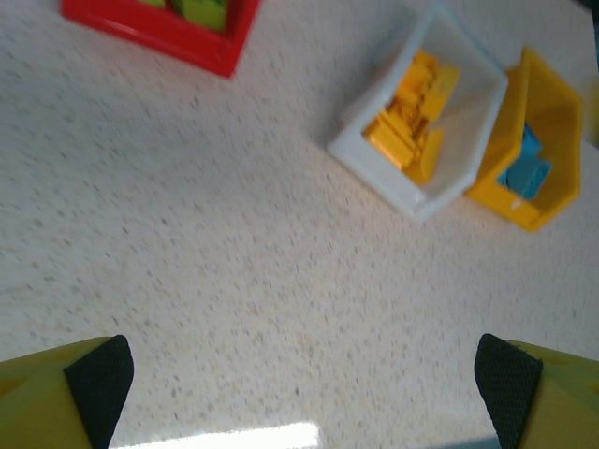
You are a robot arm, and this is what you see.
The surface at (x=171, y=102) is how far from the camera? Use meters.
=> 0.291 m
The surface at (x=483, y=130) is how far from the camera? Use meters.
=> 0.349 m
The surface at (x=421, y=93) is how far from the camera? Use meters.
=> 0.358 m
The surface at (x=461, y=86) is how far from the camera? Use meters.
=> 0.397 m
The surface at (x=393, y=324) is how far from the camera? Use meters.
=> 0.360 m
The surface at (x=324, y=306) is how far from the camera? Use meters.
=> 0.327 m
